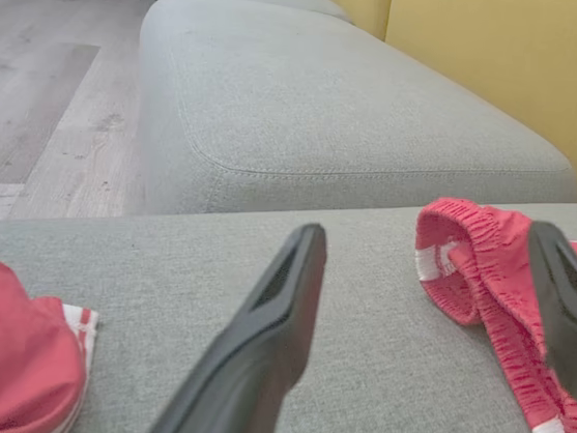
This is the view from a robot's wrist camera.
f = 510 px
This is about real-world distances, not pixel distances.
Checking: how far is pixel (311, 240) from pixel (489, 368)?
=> 180mm.
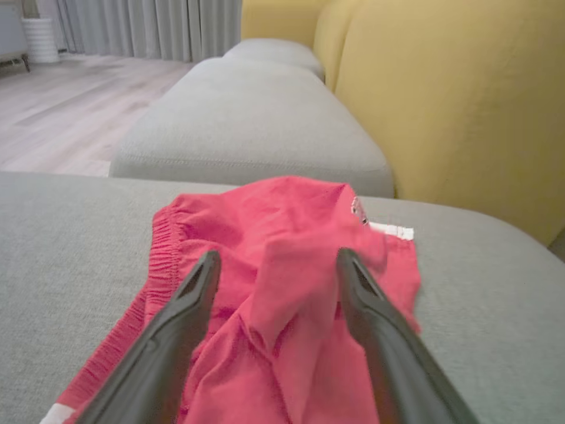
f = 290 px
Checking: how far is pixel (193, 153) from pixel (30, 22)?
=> 3003mm.
